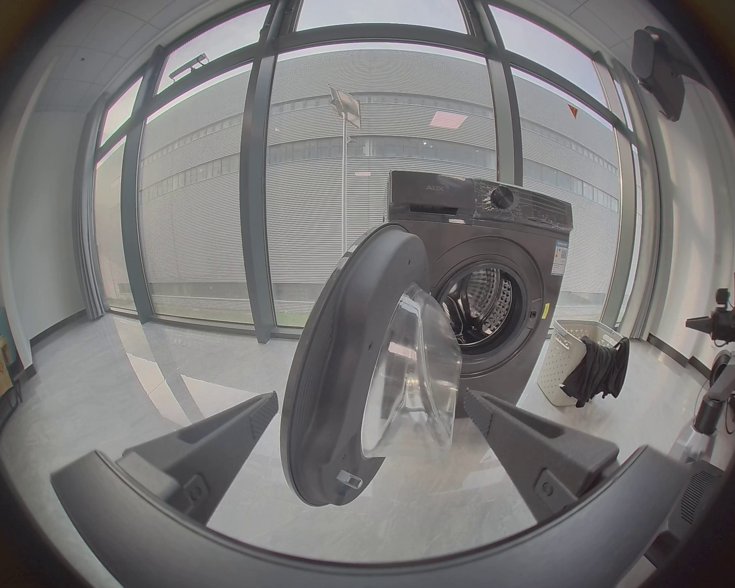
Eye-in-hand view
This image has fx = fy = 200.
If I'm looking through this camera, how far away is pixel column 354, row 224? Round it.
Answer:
109 centimetres
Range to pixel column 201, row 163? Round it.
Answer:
95 centimetres
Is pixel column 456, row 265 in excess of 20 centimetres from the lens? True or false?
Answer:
true
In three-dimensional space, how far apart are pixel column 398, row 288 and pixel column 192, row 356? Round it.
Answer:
141 centimetres
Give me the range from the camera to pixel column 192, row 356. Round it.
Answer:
97 centimetres
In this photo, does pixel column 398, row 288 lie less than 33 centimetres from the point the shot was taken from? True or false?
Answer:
true
